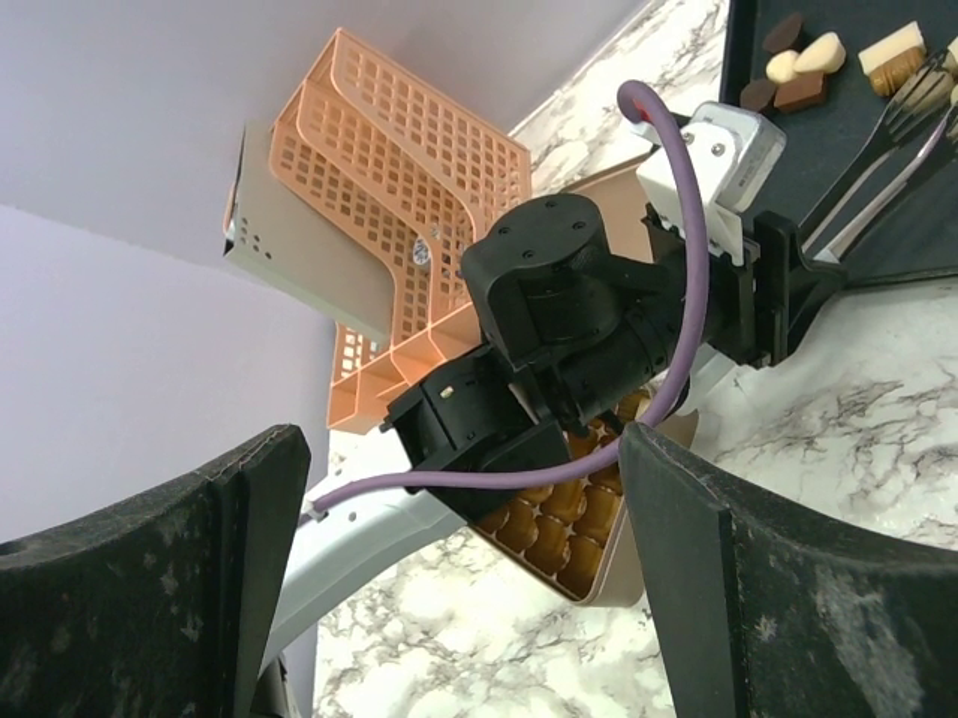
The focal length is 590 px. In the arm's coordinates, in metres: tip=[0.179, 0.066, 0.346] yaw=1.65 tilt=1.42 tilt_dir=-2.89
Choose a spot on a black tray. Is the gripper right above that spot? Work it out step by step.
Black tray: at (913, 246)
Where the gripper would land: (917, 558)
Offset right in the picture ≈ 0.058 m
Offset up in the picture ≈ 0.190 m
Picture right, in the arm's axes = (cos(yaw), sin(yaw)) = (cos(1.65), sin(1.65)) = (-0.079, 0.997)
Picture up, in the arm's axes = (-sin(yaw), cos(yaw)) = (-0.997, -0.079)
Move = offset right × picture right + offset up × picture up = 0.058 × (-0.079, 0.997) + 0.190 × (-0.997, -0.079) = (-0.194, 0.043) m
Target = tip + move = (0.179, 0.066) + (-0.194, 0.043) = (-0.015, 0.109) m
Distance to move = √((-0.194)² + 0.043²) = 0.199 m
Lined up (within 0.02 m)? 0.199 ≥ 0.02, so no
